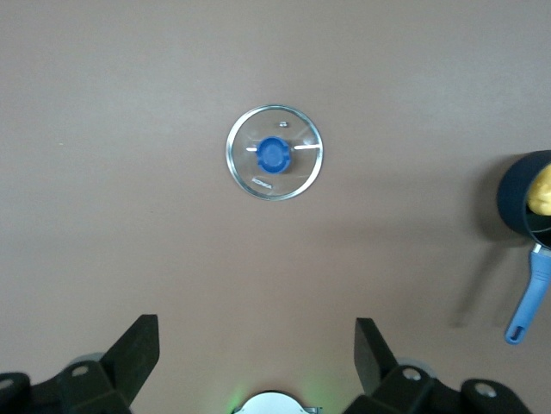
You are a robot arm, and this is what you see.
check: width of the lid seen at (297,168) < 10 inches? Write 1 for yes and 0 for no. 1
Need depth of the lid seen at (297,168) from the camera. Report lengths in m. 0.615
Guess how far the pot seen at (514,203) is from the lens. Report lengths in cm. 55.8
